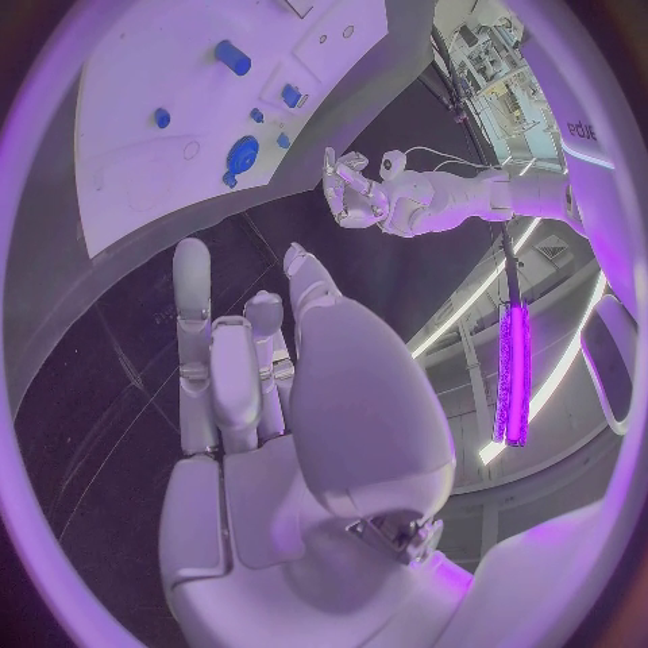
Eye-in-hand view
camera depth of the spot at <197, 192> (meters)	0.230
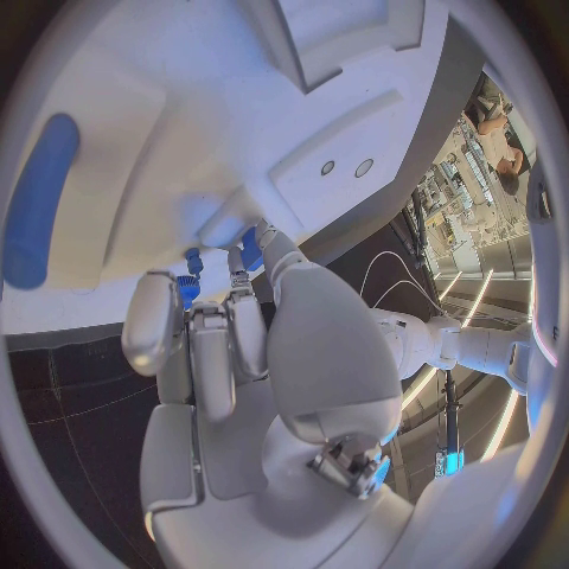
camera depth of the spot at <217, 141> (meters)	0.064
